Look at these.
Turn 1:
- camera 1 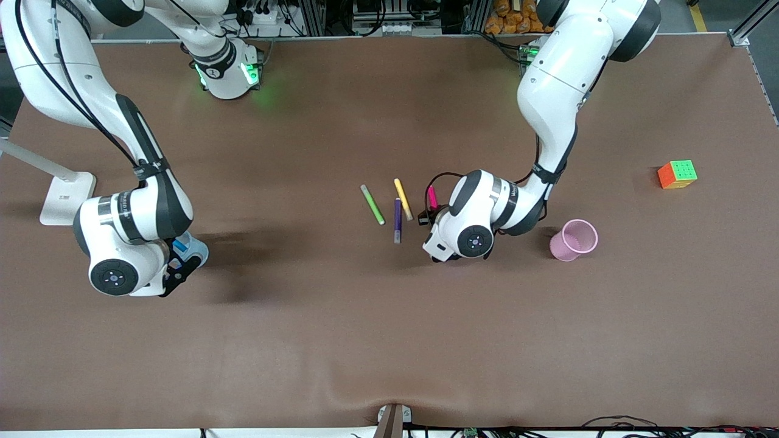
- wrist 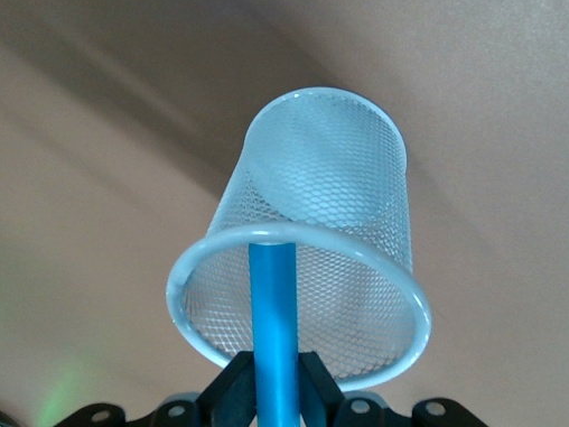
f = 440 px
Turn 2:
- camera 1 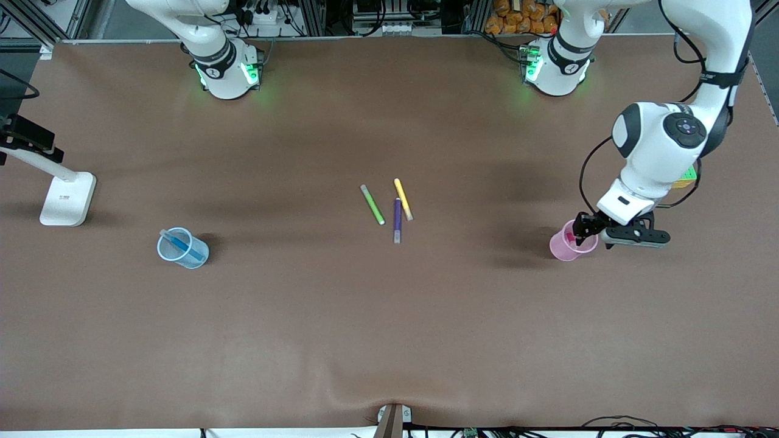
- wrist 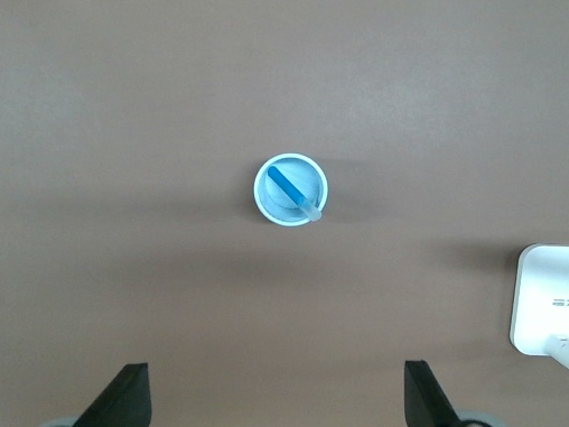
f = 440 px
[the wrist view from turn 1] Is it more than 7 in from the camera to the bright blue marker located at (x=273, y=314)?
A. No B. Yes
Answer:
A
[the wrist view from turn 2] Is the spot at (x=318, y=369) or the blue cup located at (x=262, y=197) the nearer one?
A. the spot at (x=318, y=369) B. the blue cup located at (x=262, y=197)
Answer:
B
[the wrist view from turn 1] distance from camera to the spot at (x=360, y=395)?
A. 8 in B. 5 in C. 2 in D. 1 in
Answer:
B
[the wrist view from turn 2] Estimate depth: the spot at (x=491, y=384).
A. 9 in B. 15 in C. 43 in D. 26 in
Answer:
D
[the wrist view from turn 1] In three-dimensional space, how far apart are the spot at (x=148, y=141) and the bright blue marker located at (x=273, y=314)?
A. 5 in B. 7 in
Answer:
A
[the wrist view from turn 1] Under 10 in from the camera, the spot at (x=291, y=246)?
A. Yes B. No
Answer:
A
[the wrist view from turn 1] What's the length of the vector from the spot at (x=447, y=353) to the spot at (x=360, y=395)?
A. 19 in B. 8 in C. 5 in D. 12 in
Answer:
B
